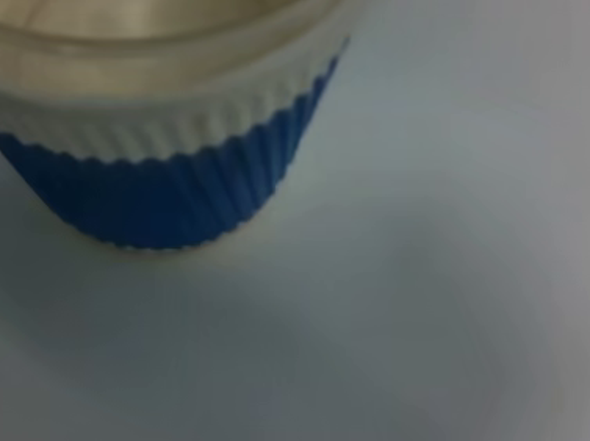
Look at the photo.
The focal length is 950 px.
From the camera's point of view, is the surface at x=485, y=315 more than 8.2 cm away? (Y/N)
Y.
depth of the surface at x=467, y=139
In cm, please.
19.1 cm.
What's the depth to the surface at x=568, y=205, in cm?
18.8 cm.
